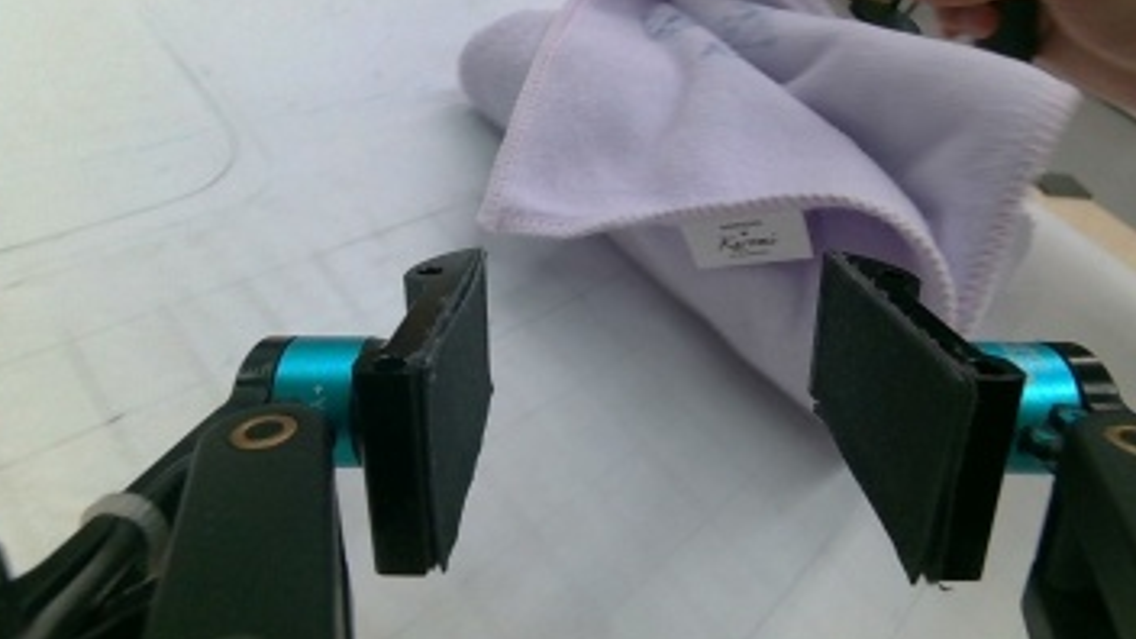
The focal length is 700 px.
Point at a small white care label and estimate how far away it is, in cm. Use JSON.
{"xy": [727, 246], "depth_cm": 19.0}
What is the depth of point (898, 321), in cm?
8.2
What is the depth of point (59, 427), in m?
0.142
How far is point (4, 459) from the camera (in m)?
0.135
